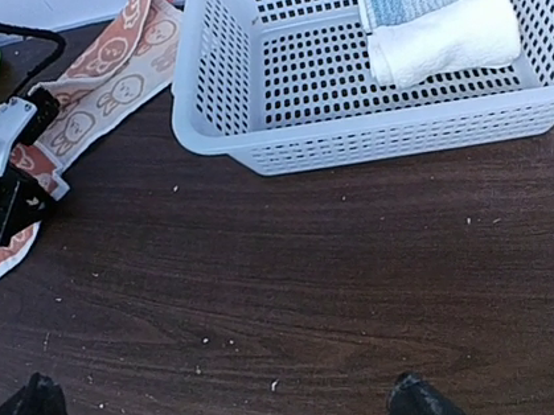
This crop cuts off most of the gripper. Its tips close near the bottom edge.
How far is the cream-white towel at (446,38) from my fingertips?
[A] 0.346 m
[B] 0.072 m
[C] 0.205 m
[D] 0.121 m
[A] 0.346 m
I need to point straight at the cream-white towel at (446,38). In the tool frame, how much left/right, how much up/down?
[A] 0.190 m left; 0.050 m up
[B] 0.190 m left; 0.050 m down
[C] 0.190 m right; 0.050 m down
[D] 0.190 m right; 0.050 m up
[D] 0.190 m right; 0.050 m up
